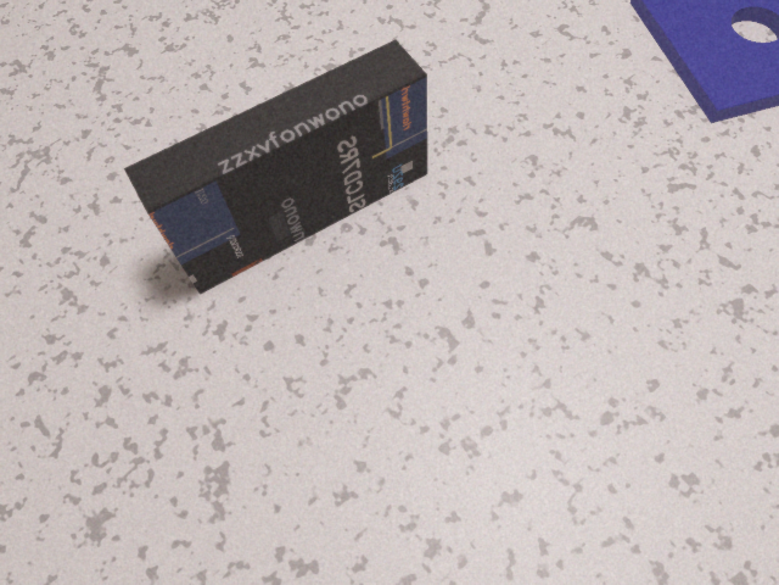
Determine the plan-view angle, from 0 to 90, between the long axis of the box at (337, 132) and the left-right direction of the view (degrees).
31 degrees

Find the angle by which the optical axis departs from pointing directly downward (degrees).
28 degrees

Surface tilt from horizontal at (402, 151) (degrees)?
90 degrees

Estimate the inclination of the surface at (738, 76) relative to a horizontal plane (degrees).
0 degrees

